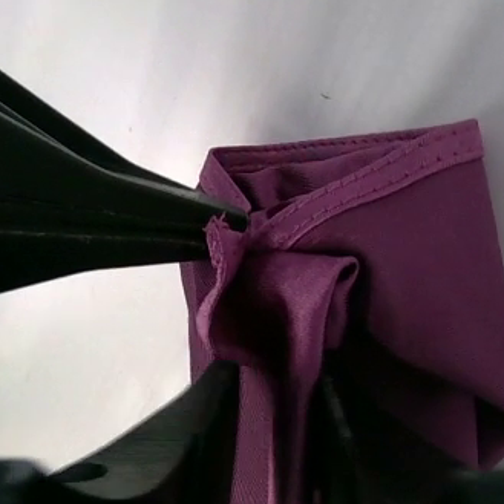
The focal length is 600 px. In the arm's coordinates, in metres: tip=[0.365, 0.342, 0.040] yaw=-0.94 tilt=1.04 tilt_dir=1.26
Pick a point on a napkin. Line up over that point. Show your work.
Napkin: pixel (435, 271)
Going straight down, the gripper lands at: (336, 345)
Offset right in the picture ~ 0.042 m
Offset up in the picture ~ 0.023 m
Picture right, in the arm's axes = (cos(yaw), sin(yaw)) = (cos(-0.94), sin(-0.94)) = (0.590, -0.808)
Picture up, in the arm's axes = (-sin(yaw), cos(yaw)) = (0.808, 0.590)
Move = offset right * picture right + offset up * picture up = 0.042 * (0.590, -0.808) + 0.023 * (0.808, 0.590) = (0.043, -0.020) m
New position = tip + move = (0.365, 0.342) + (0.043, -0.020) = (0.408, 0.322) m
Length of the move = sqrt(0.043**2 + (-0.020)**2) = 0.047 m
Lined up before moving (within 0.02 m)? 0.047 >= 0.02, so no
